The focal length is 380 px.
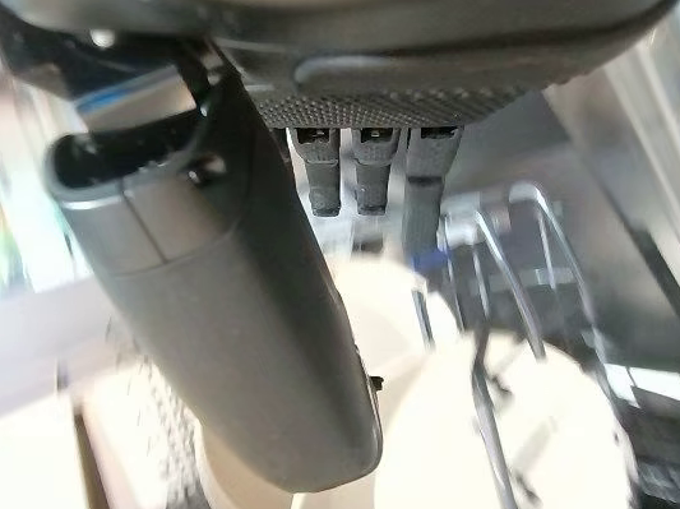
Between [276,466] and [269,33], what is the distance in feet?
0.24

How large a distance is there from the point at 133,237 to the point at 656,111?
271 millimetres

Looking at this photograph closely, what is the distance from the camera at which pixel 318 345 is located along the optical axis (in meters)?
0.06

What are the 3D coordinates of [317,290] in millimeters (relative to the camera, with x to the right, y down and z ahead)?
(-4, 6, 61)

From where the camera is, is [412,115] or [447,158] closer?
[412,115]

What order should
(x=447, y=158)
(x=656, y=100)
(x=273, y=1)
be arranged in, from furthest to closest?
(x=656, y=100)
(x=447, y=158)
(x=273, y=1)

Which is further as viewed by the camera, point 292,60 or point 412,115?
point 412,115

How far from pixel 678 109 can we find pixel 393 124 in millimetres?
219

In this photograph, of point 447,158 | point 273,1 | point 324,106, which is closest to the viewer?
point 273,1

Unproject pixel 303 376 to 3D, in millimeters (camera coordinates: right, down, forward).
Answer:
(-6, 20, 62)

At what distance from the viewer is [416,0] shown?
41 millimetres

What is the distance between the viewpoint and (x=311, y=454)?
73 millimetres

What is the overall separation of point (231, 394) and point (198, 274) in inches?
0.94

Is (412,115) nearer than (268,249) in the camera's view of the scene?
No

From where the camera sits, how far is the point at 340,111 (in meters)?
0.07

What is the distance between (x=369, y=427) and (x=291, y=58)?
0.07m

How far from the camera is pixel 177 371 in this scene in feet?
0.20

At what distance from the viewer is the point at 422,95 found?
6.5 centimetres

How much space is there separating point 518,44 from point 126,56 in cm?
4.5

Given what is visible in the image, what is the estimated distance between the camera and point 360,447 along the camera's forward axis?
0.255 feet

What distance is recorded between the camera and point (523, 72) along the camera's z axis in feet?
0.18

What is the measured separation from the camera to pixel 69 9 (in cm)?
4.0

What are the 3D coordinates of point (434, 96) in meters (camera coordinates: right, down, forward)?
(0.016, -0.026, 0.066)
